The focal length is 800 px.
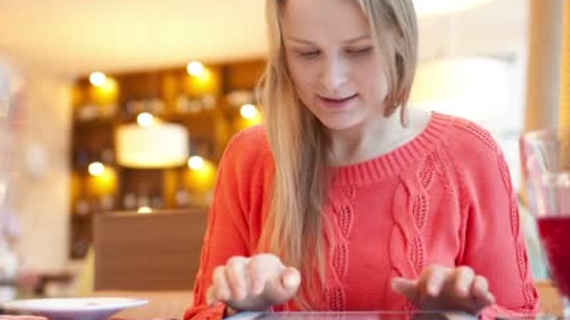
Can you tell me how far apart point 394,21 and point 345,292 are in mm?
407

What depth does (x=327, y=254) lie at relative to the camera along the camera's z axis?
1225mm

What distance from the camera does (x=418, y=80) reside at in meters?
4.48

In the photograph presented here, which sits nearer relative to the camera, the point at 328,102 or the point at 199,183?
the point at 328,102

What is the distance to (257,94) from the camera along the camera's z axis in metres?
1.38

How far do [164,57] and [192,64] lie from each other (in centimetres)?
32

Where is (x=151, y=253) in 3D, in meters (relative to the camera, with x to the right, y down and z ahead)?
(-0.37, 0.26, 2.20)

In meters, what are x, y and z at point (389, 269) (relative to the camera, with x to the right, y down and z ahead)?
(0.16, 0.16, 1.20)

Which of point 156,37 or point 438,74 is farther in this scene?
point 156,37

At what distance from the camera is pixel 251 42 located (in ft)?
21.9

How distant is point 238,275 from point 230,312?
14cm

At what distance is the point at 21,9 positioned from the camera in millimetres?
5560

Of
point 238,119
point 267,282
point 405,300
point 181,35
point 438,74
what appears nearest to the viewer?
point 267,282

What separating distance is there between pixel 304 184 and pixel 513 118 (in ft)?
20.1

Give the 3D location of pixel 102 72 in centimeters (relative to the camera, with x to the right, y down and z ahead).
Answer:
(-175, -84, 767)

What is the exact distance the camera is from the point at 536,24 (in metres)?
3.03

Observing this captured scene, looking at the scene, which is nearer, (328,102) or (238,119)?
(328,102)

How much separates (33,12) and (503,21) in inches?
136

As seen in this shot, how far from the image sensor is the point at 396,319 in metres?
0.76

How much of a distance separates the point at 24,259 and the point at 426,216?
2.62ft

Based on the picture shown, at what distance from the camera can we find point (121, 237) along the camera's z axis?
223 centimetres

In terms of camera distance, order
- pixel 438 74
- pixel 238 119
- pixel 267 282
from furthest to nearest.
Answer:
1. pixel 238 119
2. pixel 438 74
3. pixel 267 282

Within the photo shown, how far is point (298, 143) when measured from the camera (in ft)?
4.14
